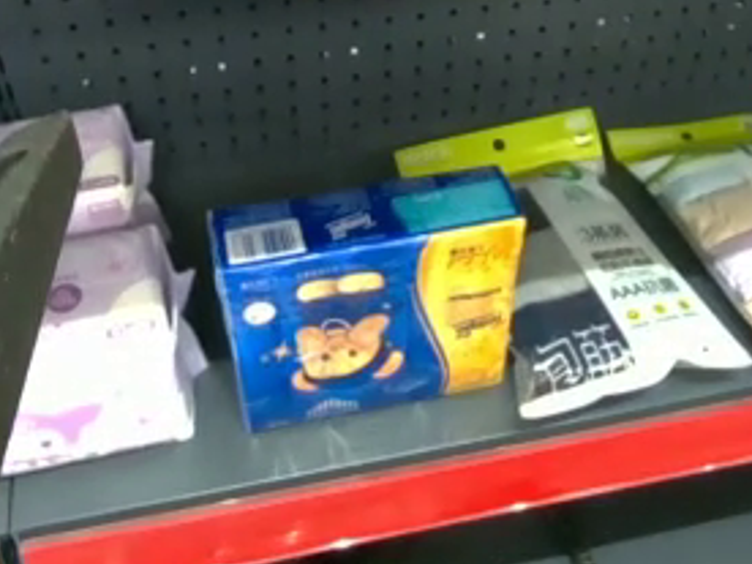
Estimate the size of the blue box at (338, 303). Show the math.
True size ≈ 16.0 cm
Opposite edges: (226, 322), (516, 274)
Apparent size = √((516 − 226)² + (322 − 274)²) = 294 px
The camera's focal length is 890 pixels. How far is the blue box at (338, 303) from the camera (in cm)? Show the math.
Distance from the camera = focal length × true size / apparent size = 890 × 16.0 / 294 = 48.4 cm
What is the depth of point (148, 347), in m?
0.477
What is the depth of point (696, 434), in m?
0.552
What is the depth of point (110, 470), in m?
0.515
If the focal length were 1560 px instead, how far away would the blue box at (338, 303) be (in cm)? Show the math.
Distance from the camera = focal length × true size / apparent size = 1560 × 16.0 / 294 = 84.9 cm
